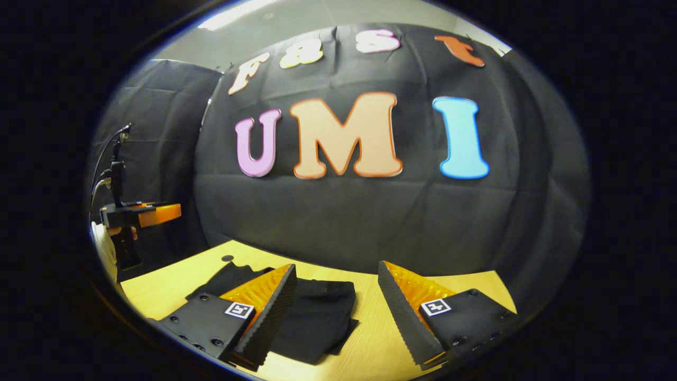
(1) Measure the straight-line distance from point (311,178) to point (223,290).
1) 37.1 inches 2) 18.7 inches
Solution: 2)
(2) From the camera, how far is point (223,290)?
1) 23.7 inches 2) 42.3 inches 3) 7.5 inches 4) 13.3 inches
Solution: 4)
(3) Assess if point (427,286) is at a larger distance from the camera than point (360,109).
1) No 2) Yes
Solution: 1)
